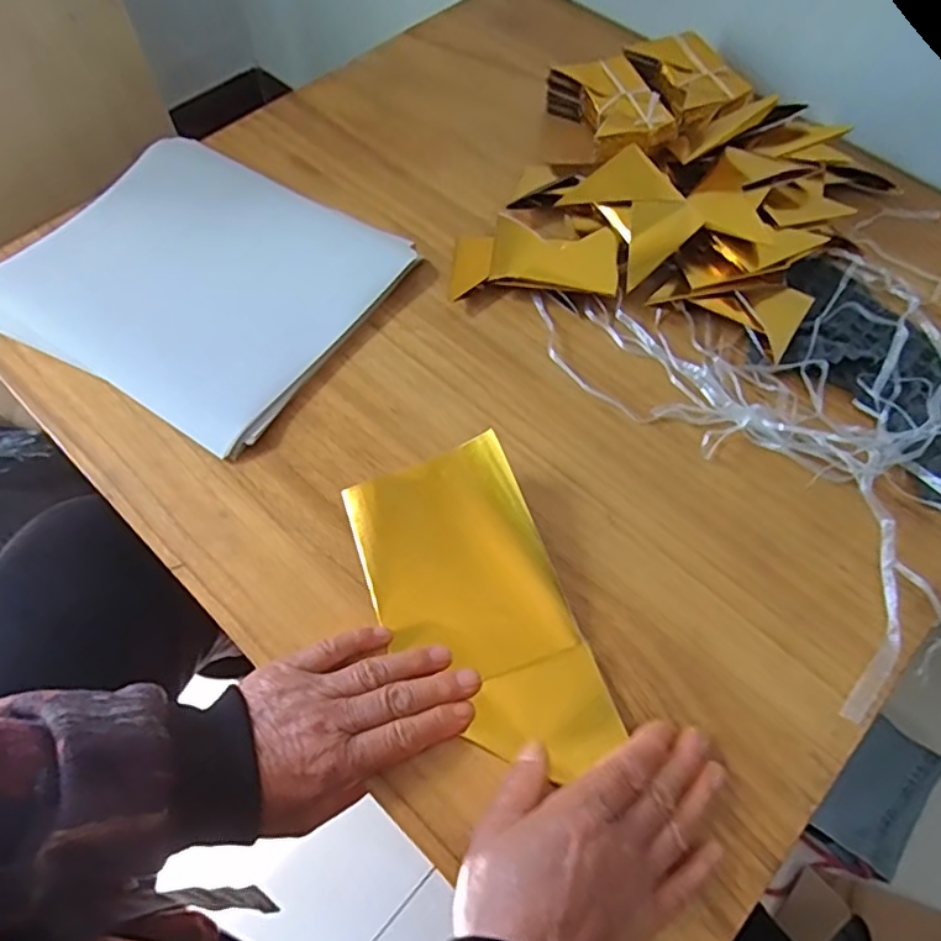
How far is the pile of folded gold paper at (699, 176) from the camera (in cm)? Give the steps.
Opposite edges: (548, 78), (840, 238)
Actual size ≈ 26.7 cm
Size in the image = sqrt((840 - 548)^2 + (238 - 78)^2) = 333 px
Focal length ≈ 690 px
Distance from the camera = focal length * actual size / size in the image = 690 * 26.7 / 333 = 55.3 cm
